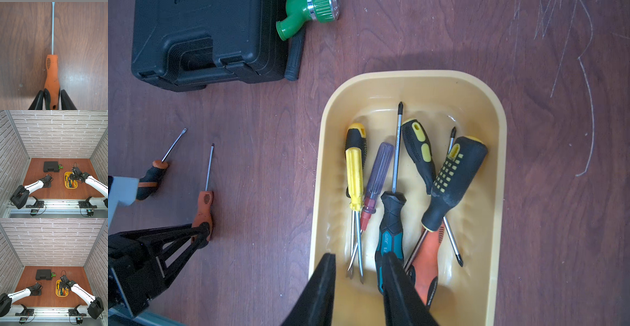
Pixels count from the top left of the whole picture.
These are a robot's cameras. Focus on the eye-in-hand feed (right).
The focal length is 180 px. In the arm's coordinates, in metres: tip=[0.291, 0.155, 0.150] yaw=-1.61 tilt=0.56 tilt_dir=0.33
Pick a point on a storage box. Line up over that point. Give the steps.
Storage box: pixel (499, 169)
Spot straight below the gripper: (383, 214)
Gap right in the image ≈ 0.098 m
Gap up in the image ≈ 0.047 m
Image right, in the arm's axes = (cos(yaw), sin(yaw)) = (cos(-1.61), sin(-1.61)) = (-0.039, -0.999)
Image up, in the arm's axes = (-sin(yaw), cos(yaw)) = (0.999, -0.039)
Move = gap right × image right + gap up × image up = 0.098 × (-0.039, -0.999) + 0.047 × (0.999, -0.039) = (0.043, -0.100) m
Goal = tip + move = (0.291, 0.155) + (0.043, -0.100) = (0.334, 0.055) m
Length of the move = √(0.043² + (-0.100)²) = 0.109 m
Lined up already (within 0.02 m)? 0.109 ≥ 0.02, so no
